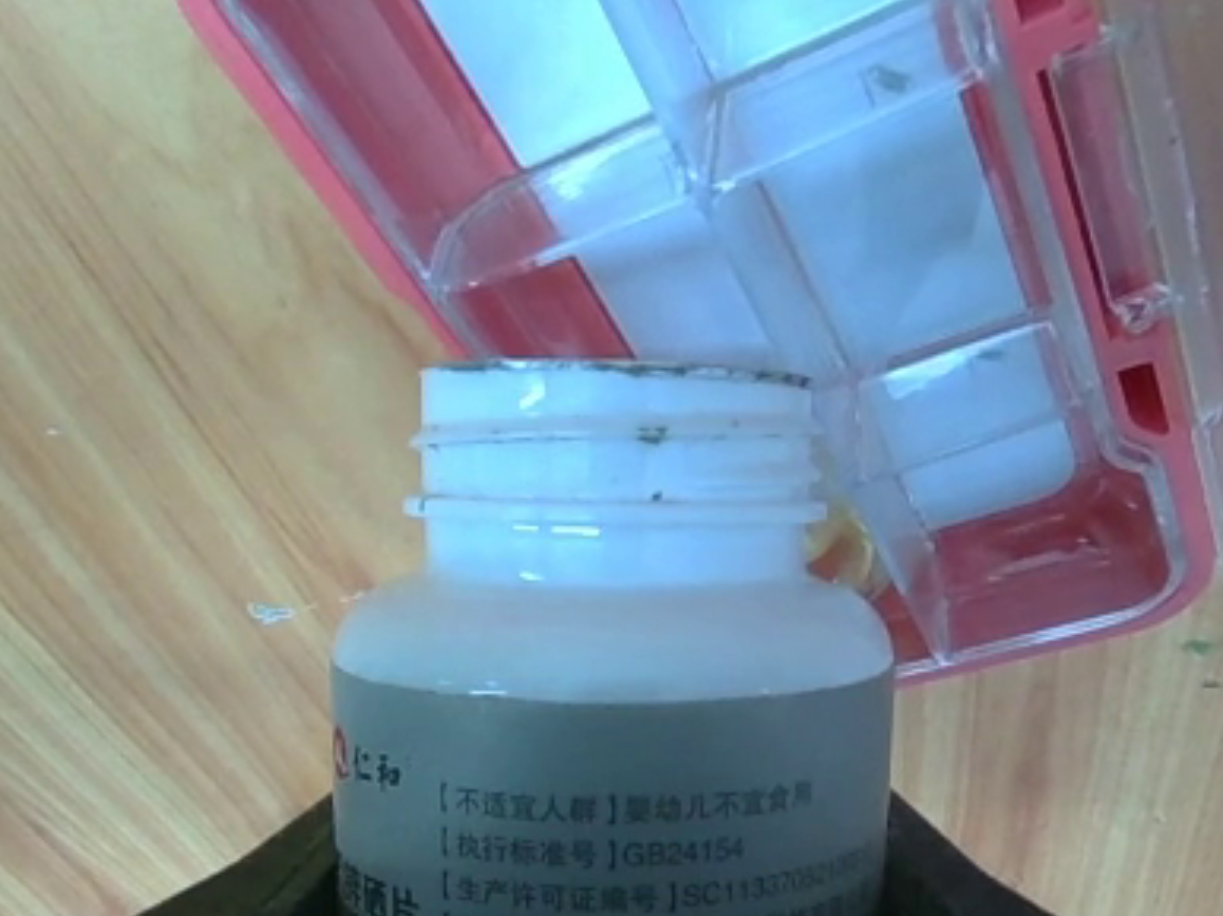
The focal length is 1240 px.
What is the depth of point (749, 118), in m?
0.115
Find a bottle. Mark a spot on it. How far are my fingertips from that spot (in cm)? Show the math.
Where the fingertips would meet: pixel (621, 801), depth ≈ 14.9 cm
Bottle: pixel (609, 724), depth ≈ 9.1 cm
Ahead = object depth - fingertip depth = 9.1 - 14.9 = -5.8 cm
Right of the fingertips ≈ 0.2 cm
Down from the fingertips ≈ -1.3 cm
Straight-line distance = √(ahead² + right² + down²) = √((-5.8)² + 0.2² + (-1.3)²) = 5.9 cm
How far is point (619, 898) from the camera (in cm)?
9.3
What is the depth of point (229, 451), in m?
0.159
